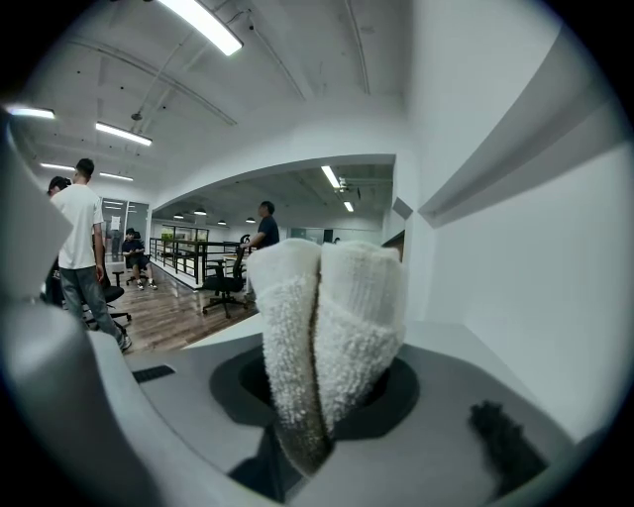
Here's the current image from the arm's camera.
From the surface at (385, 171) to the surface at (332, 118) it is 230cm.
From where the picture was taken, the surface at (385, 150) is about 132cm away.
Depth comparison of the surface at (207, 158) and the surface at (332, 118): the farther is the surface at (207, 158).
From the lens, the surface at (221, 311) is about 200cm away.
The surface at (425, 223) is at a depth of 114cm.
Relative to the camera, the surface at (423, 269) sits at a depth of 113cm.
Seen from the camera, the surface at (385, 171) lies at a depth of 324cm.
